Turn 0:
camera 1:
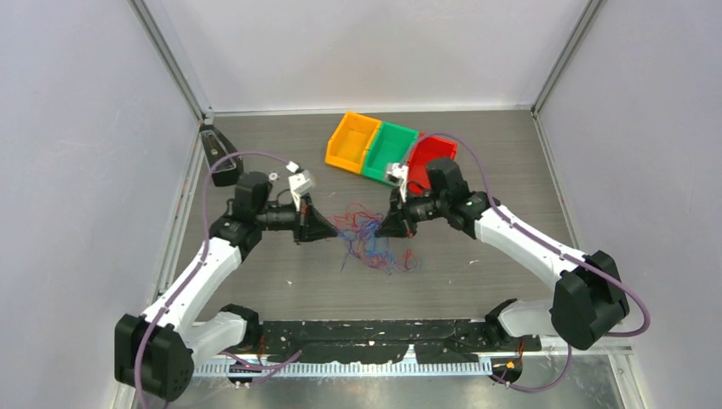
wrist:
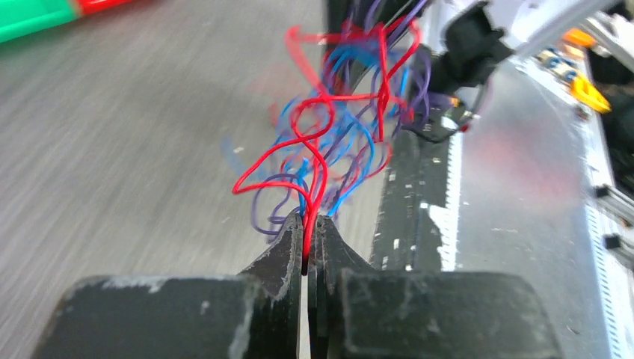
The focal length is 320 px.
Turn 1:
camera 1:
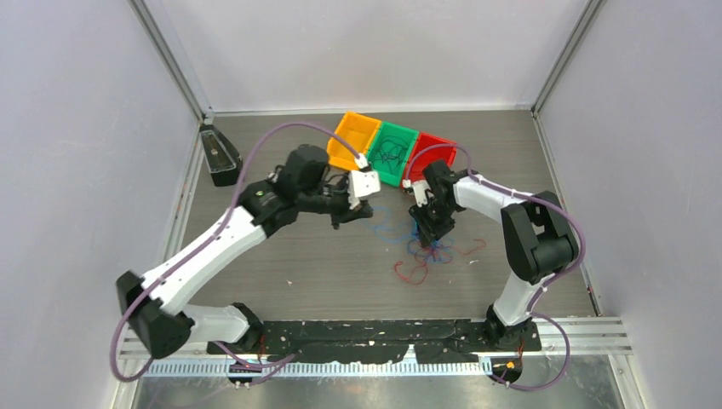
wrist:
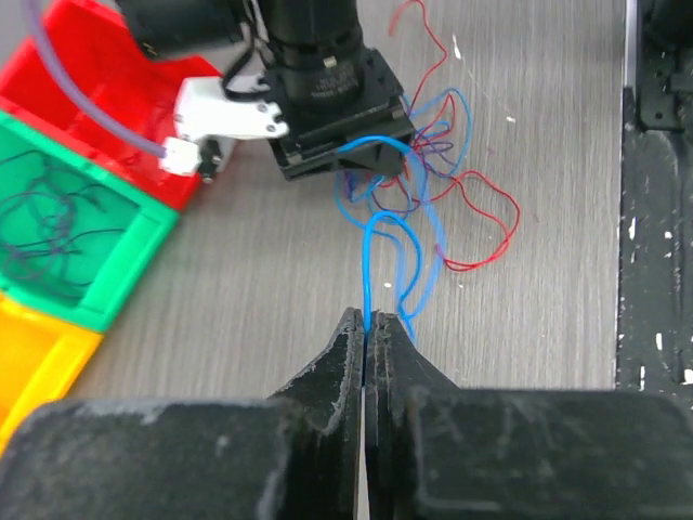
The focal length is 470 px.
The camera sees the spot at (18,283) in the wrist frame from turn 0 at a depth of 24.0 cm.
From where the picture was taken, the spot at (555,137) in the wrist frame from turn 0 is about 69.4 cm away.
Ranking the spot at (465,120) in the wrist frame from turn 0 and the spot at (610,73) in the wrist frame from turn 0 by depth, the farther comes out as the spot at (610,73) in the wrist frame from turn 0.
